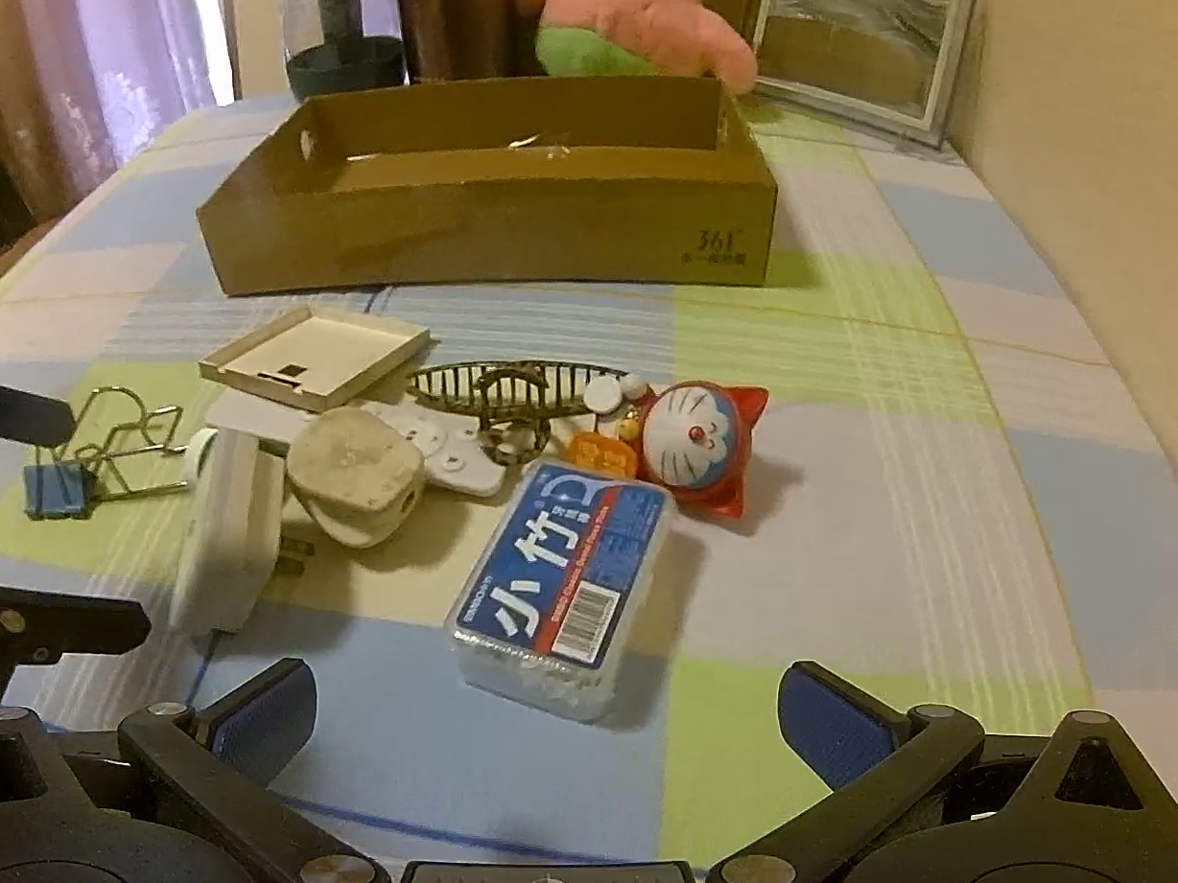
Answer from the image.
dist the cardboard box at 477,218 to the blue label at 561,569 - 8.9 in
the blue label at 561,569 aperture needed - 1.9 in
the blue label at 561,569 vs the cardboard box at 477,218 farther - The cardboard box
